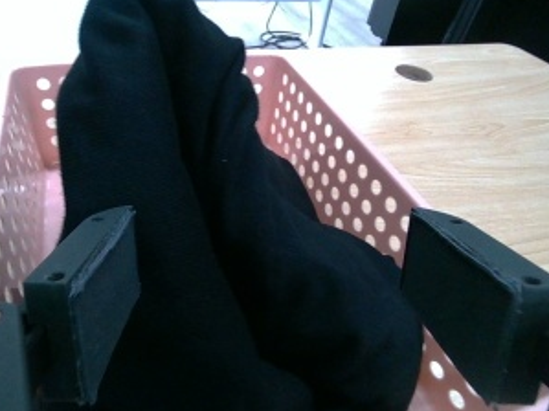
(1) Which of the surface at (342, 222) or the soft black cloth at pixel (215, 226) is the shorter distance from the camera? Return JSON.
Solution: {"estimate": "soft black cloth at pixel (215, 226)"}
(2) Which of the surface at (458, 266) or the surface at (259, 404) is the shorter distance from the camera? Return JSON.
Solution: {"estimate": "surface at (458, 266)"}
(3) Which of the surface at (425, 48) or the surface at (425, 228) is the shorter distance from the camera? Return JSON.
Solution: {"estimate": "surface at (425, 228)"}
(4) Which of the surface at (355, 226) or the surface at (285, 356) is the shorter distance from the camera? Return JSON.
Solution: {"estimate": "surface at (285, 356)"}
